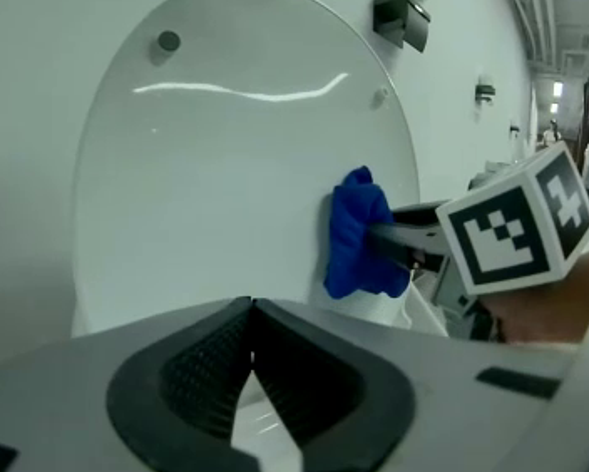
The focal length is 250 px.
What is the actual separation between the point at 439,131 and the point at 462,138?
0.376 meters

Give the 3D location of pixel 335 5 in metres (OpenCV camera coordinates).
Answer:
(0.129, -0.559, 0.469)

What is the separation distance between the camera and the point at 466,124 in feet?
4.073

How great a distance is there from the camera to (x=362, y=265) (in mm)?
289

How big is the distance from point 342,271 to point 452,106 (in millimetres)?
1241

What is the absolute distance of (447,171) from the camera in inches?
48.20

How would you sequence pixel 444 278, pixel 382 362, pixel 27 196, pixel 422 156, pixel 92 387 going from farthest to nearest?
pixel 422 156, pixel 27 196, pixel 444 278, pixel 382 362, pixel 92 387

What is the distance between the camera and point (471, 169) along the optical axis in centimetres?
152.3

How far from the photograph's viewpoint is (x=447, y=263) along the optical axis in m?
0.190

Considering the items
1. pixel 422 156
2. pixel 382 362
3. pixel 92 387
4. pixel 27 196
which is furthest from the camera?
pixel 422 156

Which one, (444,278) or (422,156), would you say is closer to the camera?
(444,278)

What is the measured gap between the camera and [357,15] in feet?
1.710

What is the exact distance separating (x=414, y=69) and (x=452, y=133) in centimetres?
52.9

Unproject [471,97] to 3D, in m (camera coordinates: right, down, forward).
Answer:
(1.066, -0.729, 1.213)

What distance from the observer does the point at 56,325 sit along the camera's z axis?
1.237 ft

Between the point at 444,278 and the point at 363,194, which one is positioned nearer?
the point at 444,278

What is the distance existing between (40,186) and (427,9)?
4.343 ft

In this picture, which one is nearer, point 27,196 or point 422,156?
point 27,196

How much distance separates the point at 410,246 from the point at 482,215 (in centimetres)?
8.4

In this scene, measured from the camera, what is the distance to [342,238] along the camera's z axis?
27.7 centimetres

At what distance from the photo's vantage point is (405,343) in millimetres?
80

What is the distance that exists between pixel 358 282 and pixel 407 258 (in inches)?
2.92

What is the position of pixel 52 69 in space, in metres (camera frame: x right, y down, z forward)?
(-0.359, -0.232, 0.215)
